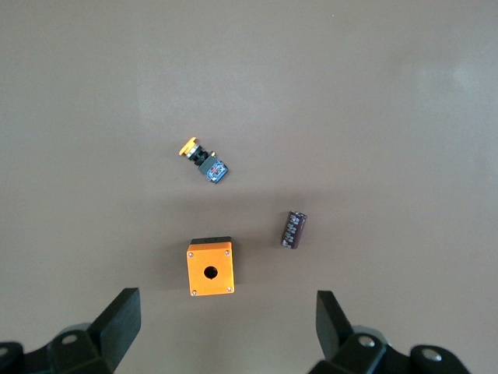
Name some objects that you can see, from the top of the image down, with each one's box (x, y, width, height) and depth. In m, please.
- black cylindrical capacitor: [282, 211, 25, 38]; 0.522 m
- yellow push button switch: [187, 237, 47, 59]; 0.483 m

